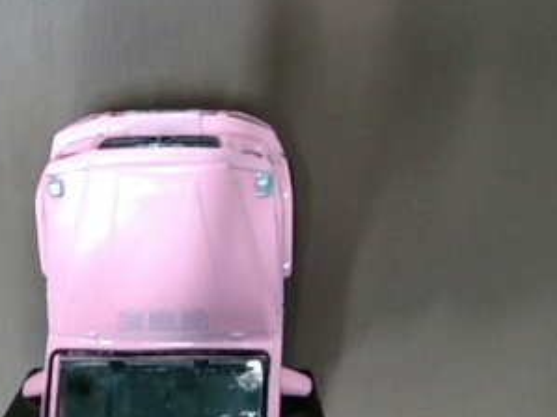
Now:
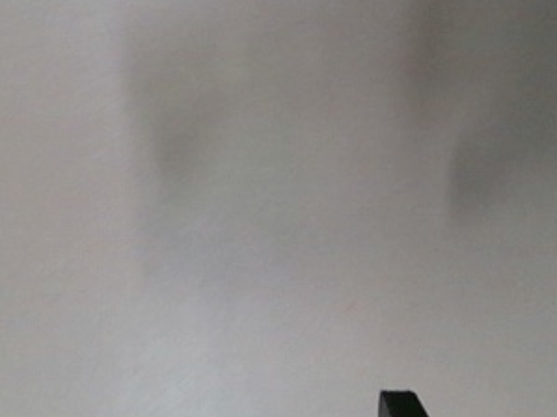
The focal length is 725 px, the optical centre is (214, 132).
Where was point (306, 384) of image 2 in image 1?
out of view
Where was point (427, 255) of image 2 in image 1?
out of view
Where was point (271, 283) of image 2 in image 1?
out of view
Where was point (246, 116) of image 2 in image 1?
out of view
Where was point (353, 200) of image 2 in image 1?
out of view
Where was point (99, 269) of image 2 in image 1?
out of view
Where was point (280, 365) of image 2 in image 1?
out of view
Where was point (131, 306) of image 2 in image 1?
out of view
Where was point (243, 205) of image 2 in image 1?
out of view
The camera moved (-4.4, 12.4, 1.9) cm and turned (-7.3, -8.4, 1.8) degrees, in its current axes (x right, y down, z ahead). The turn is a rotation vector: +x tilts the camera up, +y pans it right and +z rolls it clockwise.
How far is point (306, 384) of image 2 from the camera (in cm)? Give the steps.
Same point in image 1: out of view, so can't triangulate
Estimated depth ≈ 25.6 cm
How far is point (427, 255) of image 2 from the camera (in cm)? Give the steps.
Same point in image 1: out of view, so can't triangulate
Estimated depth ≈ 22.7 cm
